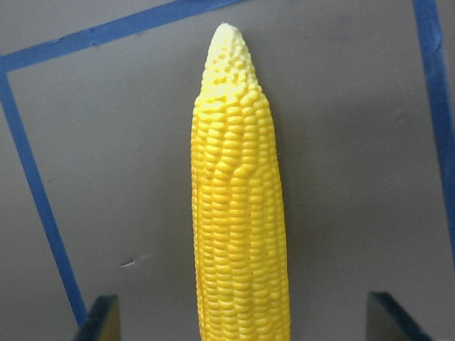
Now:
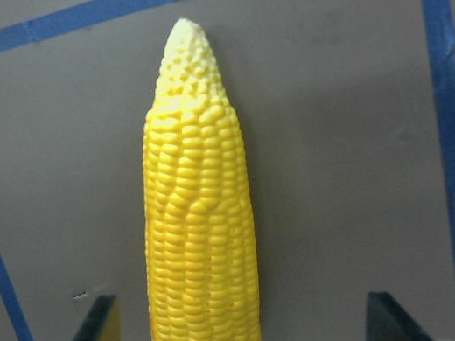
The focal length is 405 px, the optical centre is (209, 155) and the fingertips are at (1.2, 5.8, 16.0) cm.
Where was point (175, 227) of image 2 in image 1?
[221, 189]
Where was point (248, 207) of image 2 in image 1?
[278, 176]
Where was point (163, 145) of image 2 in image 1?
[211, 123]
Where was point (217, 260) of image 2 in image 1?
[255, 216]
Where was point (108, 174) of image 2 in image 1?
[155, 155]
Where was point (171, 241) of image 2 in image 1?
[218, 201]
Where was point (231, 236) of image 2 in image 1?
[266, 196]
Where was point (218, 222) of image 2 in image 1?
[256, 184]
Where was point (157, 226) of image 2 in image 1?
[206, 190]
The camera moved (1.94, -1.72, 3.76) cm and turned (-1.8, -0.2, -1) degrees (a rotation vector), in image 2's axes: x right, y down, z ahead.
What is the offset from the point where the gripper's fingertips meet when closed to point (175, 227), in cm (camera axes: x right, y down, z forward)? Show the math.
In image 1: (221, 189)
Lens distortion: small
With the camera's turn undone = (221, 189) rotated by (1.8, 0.2, 1) degrees = (222, 176)
Parallax in y = 176 − 227 = -51 px
Pixels from centre = 176 − 155 = 21 px
Depth = (focal length × move down − pixels from centre × move ahead) / parallax = (405 × (-1.72) − 21 × 3.76) / (-51) = (-696.6 − 78.96) / (-51) = -775.56 / (-51) = 15.2 cm
Right of the camera = (x − centre x) × depth / focal length = (175 − 209) × 15.2 / 405 = -1.3 cm
Down from the camera = (y − centre y) × depth / focal length = (227 − 155) × 15.2 / 405 = 2.7 cm
Offset = (right, down, depth) − fingertips = (-1.3, 2.7, 15.2) − (1.2, 5.8, 16.0) = (-2.5, -3.1, -0.8) cm
Between the fingers? no
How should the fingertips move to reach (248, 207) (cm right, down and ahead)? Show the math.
In image 1: (278, 176)
Lens distortion: small
With the camera's turn undone = (278, 176) rotated by (1.8, 0.2, 1) degrees = (279, 164)
Parallax in y = 164 − 207 = -43 px
Pixels from centre = 164 − 155 = 9 px
Depth = (focal length × move down − pixels from centre × move ahead) / parallax = (405 × (-1.72) − 9 × 3.76) / (-43) = (-696.6 − 33.84) / (-43) = -730.44 / (-43) = 17.0 cm
Right of the camera = (x − centre x) × depth / focal length = (248 − 209) × 17.0 / 405 = 1.6 cm
Down from the camera = (y − centre y) × depth / focal length = (207 − 155) × 17.0 / 405 = 2.2 cm
Offset = (right, down, depth) − fingertips = (1.6, 2.2, 17.0) − (1.2, 5.8, 16.0) = (0.4, -3.6, 1.0) cm
Between the fingers? no
